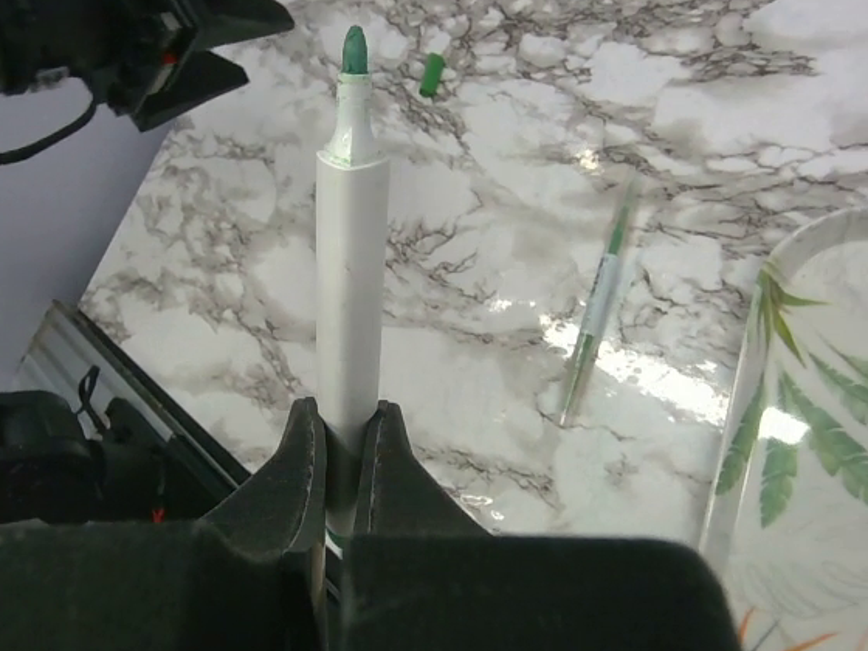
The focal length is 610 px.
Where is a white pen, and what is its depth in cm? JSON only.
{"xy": [352, 244], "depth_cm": 10.4}
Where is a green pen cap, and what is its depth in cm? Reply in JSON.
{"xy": [433, 70], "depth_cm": 46.3}
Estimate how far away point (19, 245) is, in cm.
63.5
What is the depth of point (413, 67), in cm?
47.9
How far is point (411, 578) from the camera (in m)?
0.03
